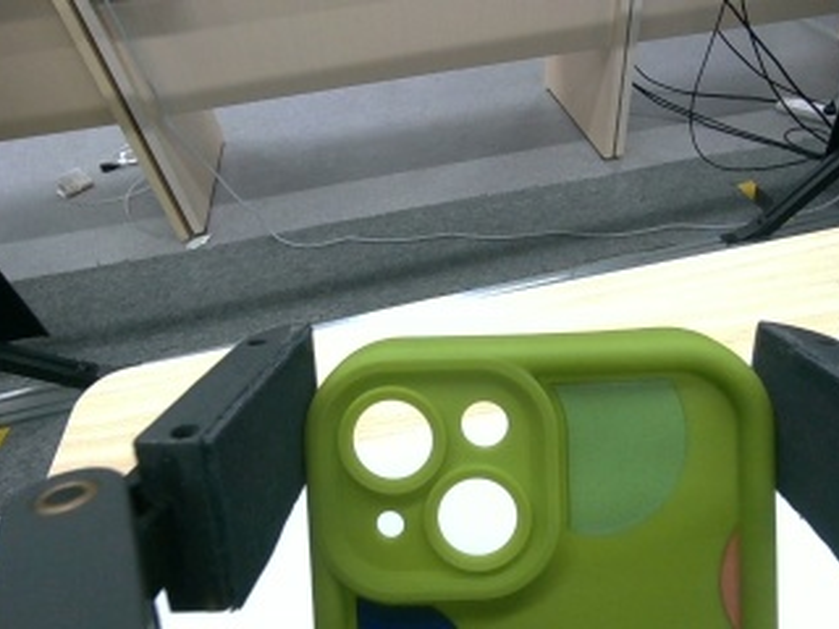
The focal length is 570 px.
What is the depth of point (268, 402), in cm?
7.8
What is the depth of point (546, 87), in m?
2.082
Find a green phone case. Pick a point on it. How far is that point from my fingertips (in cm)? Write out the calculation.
Where the fingertips would meet: at (532, 353), depth ≈ 11.4 cm
Green phone case: at (546, 501), depth ≈ 8.4 cm
Forward = object depth − fingertip depth = 8.4 − 11.4 = -3.0 cm
Right of the fingertips ≈ 0.0 cm
Down from the fingertips ≈ 2.0 cm
Distance = √(forward² + right² + down²) = √((-3.0)² + 0.0² + 2.0²) = 3.6 cm
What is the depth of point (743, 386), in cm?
8.5
